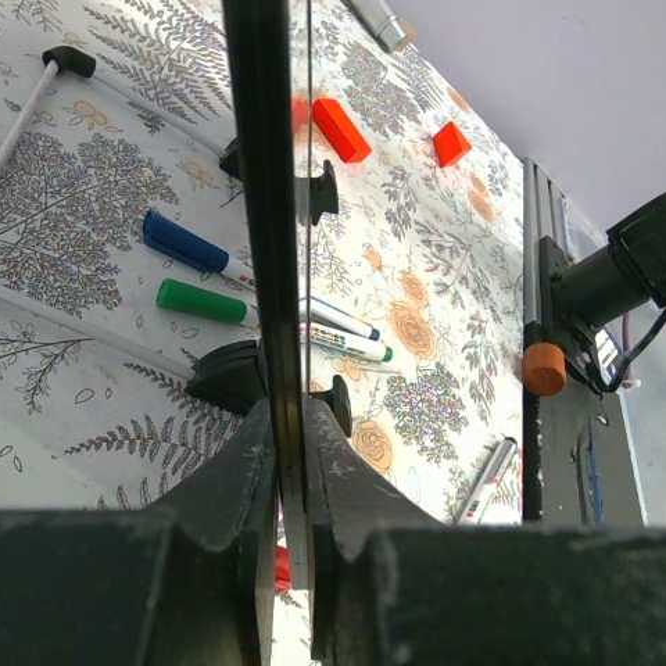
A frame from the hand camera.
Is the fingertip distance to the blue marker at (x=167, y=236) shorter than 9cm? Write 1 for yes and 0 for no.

0

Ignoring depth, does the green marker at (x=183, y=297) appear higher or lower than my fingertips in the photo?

higher

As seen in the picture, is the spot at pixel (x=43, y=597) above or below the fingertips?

below

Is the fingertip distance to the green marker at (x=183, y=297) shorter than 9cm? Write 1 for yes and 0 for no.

0

